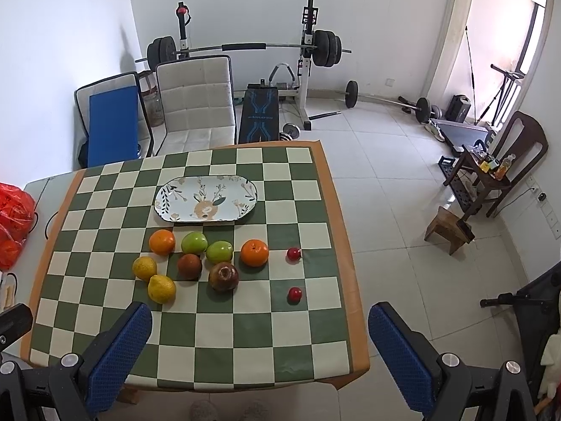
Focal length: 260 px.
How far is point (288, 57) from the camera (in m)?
2.005
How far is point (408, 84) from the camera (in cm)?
221.4
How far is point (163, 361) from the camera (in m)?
0.466
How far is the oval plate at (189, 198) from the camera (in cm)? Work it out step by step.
True size ≈ 28.2 cm
Opposite edges: (154, 201), (257, 197)
Size in pixels = √((257 − 154)² + (201 − 197)²) = 103 px
Depth = focal length × true size / size in pixels = 260 × 28.2 / 103 = 71.2 cm
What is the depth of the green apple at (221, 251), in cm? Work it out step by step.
True size ≈ 6.0 cm
Opposite edges: (206, 254), (233, 249)
Size in pixels = √((233 − 206)² + (254 − 249)²) = 27 px
Depth = focal length × true size / size in pixels = 260 × 6.0 / 27 = 57.8 cm
